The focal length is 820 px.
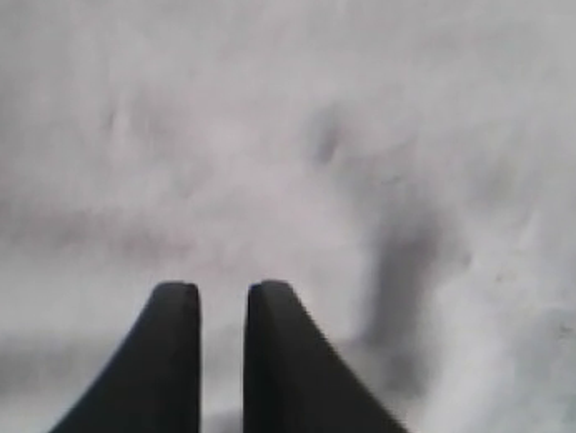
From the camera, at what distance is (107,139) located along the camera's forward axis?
0.541ft

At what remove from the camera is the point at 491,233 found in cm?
17.5

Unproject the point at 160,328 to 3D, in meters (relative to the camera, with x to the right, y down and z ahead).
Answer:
(-0.015, 0.013, 0.101)

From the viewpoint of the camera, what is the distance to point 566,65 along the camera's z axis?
0.170 meters

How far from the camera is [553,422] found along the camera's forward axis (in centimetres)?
18.4

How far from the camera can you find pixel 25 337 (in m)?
0.172

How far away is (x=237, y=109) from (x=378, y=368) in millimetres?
62

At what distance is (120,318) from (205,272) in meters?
0.020

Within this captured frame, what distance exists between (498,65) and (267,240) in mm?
59

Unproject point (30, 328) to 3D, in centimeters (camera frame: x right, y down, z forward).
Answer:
(-5.4, 2.3, 17.2)

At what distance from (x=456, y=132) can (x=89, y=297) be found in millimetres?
83

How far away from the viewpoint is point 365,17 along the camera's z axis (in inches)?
6.47

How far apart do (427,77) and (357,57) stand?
0.048 ft

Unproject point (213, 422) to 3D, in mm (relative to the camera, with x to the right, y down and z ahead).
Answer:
(-16, 43, 179)

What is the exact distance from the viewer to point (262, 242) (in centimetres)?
17.2

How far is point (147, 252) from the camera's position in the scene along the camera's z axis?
0.560 ft

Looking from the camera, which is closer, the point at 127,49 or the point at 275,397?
the point at 275,397

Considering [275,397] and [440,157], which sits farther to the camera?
[440,157]

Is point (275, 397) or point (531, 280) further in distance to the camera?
point (531, 280)

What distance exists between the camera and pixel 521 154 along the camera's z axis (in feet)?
0.566
